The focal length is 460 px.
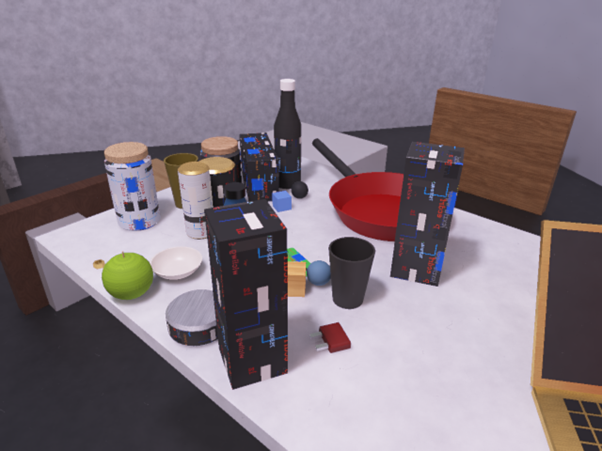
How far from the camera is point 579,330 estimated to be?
0.536 m

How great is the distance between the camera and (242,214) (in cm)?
48.3

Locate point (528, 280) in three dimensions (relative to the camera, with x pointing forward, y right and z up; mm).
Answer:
(738, 367, -89)

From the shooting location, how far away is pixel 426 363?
58.3cm

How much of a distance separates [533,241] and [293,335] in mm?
508

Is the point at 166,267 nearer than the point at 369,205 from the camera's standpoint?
Yes

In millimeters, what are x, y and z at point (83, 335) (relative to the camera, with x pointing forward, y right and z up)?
(1922, -917, -466)

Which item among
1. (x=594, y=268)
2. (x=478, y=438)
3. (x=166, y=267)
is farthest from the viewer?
(x=166, y=267)

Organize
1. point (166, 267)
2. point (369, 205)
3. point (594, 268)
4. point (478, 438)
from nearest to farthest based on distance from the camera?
point (478, 438), point (594, 268), point (166, 267), point (369, 205)

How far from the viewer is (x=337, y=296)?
66.6cm

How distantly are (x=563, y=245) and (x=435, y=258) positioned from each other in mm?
189

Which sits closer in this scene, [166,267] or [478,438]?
[478,438]

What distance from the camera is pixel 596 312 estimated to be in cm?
53.5

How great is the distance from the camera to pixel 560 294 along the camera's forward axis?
1.779 ft

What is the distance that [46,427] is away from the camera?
154.7 cm

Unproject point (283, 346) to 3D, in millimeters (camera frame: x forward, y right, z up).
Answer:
(539, -21, -143)

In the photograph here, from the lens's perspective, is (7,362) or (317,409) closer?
(317,409)

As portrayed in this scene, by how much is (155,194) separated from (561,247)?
2.188ft

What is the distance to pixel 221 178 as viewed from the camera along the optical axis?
84.0cm

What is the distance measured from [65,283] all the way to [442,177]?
6.234 feet

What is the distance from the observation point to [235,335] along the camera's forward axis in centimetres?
50.3

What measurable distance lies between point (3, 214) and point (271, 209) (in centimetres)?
174.6

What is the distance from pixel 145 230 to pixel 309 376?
1.509ft
